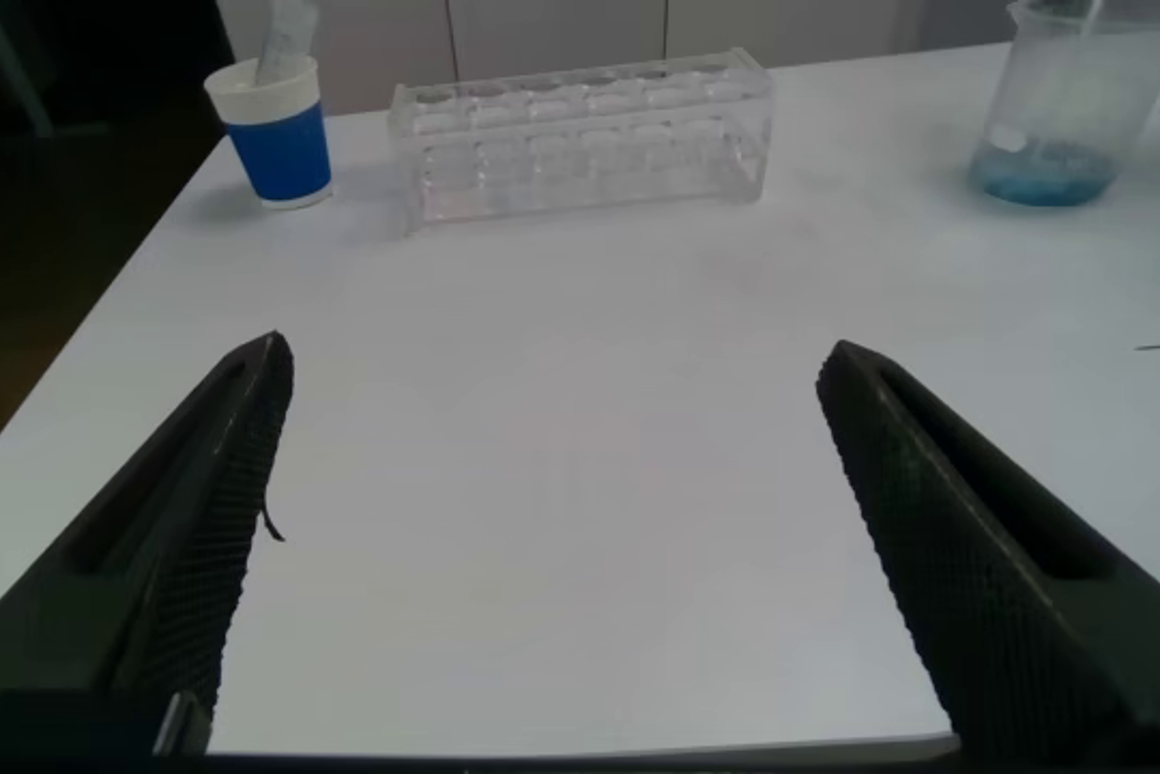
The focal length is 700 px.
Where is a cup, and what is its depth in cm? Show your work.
Location: (271, 115)
Edge pixels: (262, 85), (277, 206)
Span in the image = √((277 - 262)² + (206 - 85)²) = 122 px
Actual span ≈ 8.7 cm
Depth = focal length × actual span / span in the image = 700 × 8.7 / 122 = 49.9 cm
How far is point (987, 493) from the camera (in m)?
0.086
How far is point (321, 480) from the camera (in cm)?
31.0
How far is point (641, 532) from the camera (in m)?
0.271
